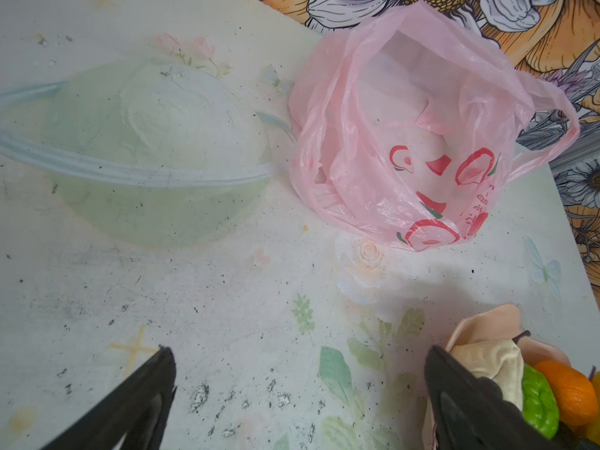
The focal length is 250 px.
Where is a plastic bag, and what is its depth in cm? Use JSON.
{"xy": [413, 104], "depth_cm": 45.7}
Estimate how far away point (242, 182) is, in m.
0.269
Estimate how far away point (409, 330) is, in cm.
29.9
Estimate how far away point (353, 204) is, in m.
0.285
